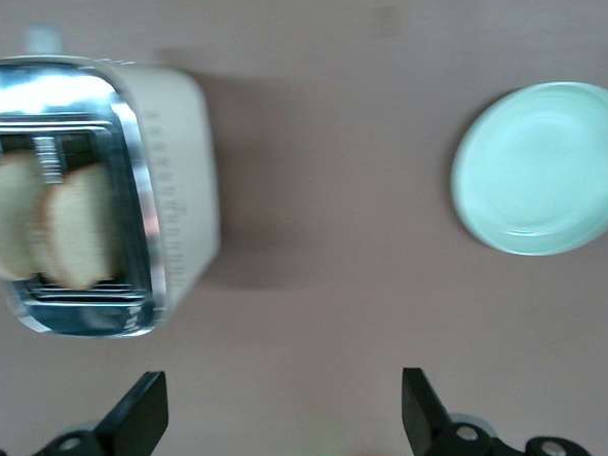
1. How far away does the spot at pixel <283, 130> sit from the point where this was shot? Answer in a sentence.
The depth at the spot at pixel <283, 130> is 47.6 cm.
2. checking depth order, the spot at pixel <482, 215> or the spot at pixel <45, 92> nearer the camera? Answer in a sentence.
Between the spot at pixel <482, 215> and the spot at pixel <45, 92>, the one that comes first in depth is the spot at pixel <45, 92>.
3. Can you tell how far the spot at pixel <141, 218> is from the camera? Answer in a sentence.
Looking through the camera, the spot at pixel <141, 218> is about 33.4 cm away.
4. Which of the spot at pixel <479, 120> and the spot at pixel <130, 414> is at the front, depth-wise? Answer in a sentence.
Of the spot at pixel <479, 120> and the spot at pixel <130, 414>, the shallower in depth is the spot at pixel <130, 414>.
5. Guess how far the spot at pixel <301, 346> is from the lens. Answer in a sentence.
The spot at pixel <301, 346> sits 57.8 cm from the camera.
6. What's the straight distance from the spot at pixel <482, 215> over to the spot at pixel <45, 92>? Answer in a sentence.
The direct distance between the spot at pixel <482, 215> and the spot at pixel <45, 92> works out to 45.2 cm.
